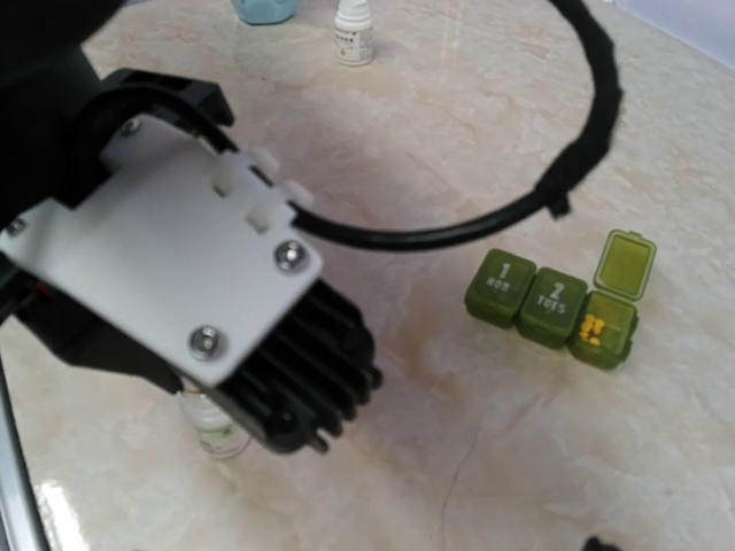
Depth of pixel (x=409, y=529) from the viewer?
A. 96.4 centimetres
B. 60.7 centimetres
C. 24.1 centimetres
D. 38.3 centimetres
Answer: C.
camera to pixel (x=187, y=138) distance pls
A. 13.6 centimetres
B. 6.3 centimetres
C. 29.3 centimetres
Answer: A.
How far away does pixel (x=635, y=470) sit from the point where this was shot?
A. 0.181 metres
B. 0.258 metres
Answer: B.
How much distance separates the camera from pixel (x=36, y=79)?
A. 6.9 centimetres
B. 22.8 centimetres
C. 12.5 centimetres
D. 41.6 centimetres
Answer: C.
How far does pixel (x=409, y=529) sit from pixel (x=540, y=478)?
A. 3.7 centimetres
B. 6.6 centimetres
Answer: B.
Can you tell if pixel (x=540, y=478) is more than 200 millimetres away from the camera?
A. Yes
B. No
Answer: A.
